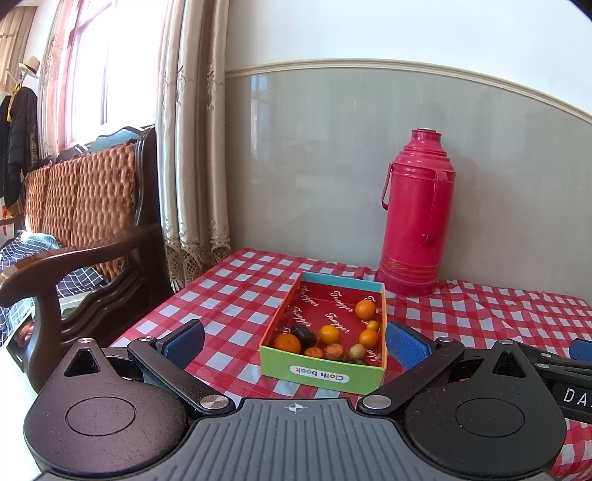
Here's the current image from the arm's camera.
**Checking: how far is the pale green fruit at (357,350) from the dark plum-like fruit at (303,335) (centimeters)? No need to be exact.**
8 cm

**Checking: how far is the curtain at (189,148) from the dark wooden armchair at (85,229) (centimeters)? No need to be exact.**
61 cm

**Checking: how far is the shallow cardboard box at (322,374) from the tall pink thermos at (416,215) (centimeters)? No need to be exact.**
36 cm

